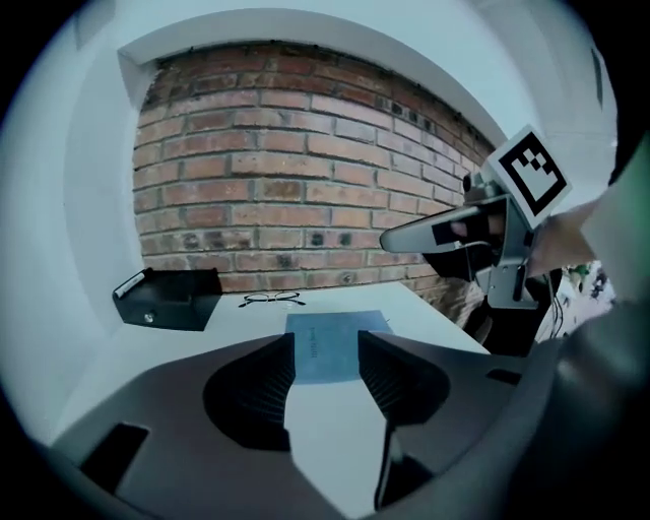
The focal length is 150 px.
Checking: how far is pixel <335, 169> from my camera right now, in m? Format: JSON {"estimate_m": 0.348}
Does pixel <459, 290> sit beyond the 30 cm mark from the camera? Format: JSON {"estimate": true}
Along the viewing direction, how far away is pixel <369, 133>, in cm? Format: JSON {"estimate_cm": 33.5}
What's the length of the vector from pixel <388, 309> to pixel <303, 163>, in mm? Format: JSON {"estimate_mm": 414}
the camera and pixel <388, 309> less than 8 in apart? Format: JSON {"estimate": false}
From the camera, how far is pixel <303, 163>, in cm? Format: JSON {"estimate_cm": 32.4}
